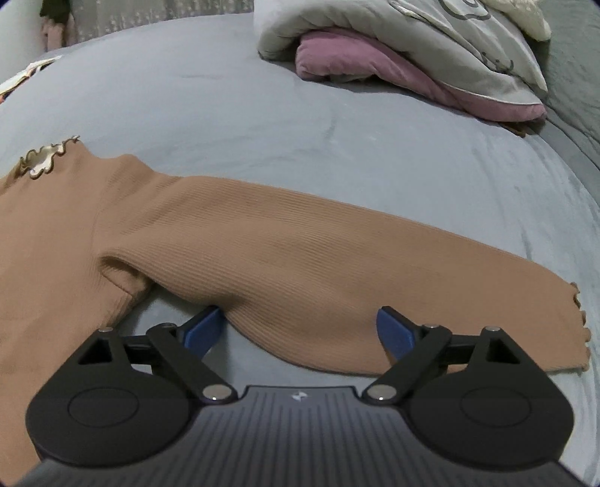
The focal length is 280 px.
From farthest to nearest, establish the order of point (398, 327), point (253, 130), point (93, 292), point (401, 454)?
1. point (253, 130)
2. point (93, 292)
3. point (398, 327)
4. point (401, 454)

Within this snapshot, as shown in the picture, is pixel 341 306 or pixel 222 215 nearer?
pixel 341 306

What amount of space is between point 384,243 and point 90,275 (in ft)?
0.627

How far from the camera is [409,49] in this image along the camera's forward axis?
1.058 feet

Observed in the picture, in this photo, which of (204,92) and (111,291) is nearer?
(111,291)

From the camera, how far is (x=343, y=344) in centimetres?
13.9

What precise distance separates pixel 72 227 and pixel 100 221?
0.028 m

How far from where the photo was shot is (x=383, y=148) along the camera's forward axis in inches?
10.56

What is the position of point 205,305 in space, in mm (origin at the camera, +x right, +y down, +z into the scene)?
(-52, 33, 144)

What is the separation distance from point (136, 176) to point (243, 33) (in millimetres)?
661

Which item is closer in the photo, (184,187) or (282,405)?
(282,405)

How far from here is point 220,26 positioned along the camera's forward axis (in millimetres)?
696

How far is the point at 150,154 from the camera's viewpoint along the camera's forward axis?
0.774 feet

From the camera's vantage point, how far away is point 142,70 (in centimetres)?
40.3

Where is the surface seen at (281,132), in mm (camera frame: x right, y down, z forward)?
(-21, -114, 269)

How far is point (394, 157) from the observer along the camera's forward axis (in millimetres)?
260

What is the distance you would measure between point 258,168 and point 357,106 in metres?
0.181

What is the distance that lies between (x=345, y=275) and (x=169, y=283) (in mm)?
98

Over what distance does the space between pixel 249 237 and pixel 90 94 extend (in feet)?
1.567

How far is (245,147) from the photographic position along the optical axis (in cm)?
24.9

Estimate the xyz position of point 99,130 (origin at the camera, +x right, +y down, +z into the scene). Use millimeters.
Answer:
(-256, -145, 266)

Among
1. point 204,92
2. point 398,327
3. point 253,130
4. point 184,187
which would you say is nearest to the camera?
point 398,327

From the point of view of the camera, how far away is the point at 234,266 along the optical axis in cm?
14.5
